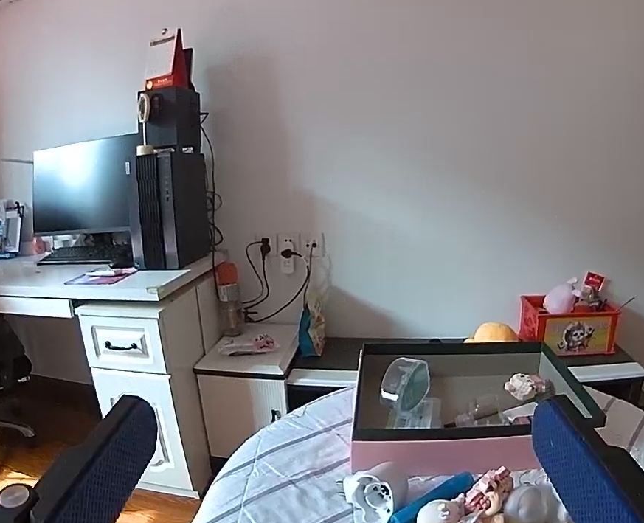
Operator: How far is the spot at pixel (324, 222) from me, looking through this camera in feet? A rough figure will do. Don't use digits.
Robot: Five feet.
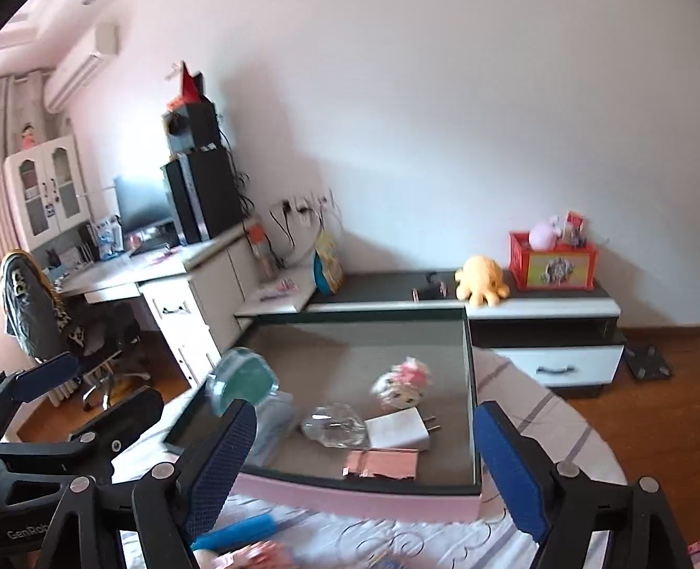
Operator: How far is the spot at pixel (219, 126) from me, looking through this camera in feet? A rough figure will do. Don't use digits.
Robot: Four feet.
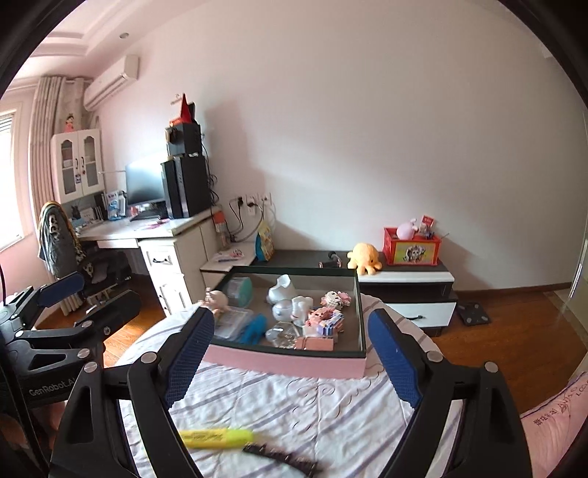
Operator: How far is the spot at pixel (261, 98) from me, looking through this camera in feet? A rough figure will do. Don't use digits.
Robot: Four feet.
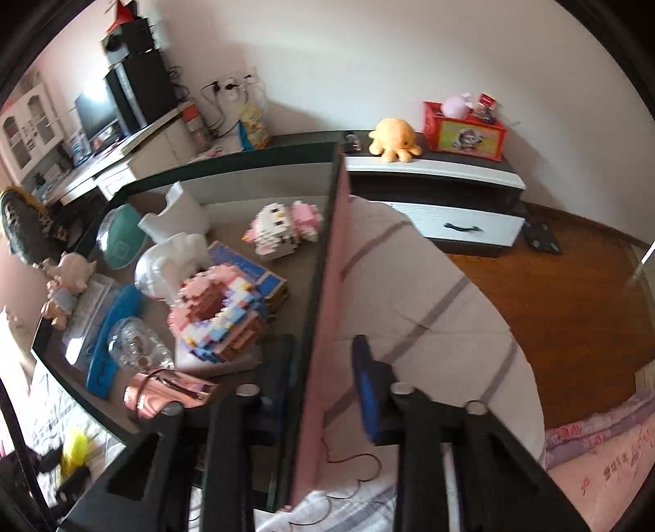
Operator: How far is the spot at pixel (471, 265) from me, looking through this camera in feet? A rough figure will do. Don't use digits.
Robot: Three feet.
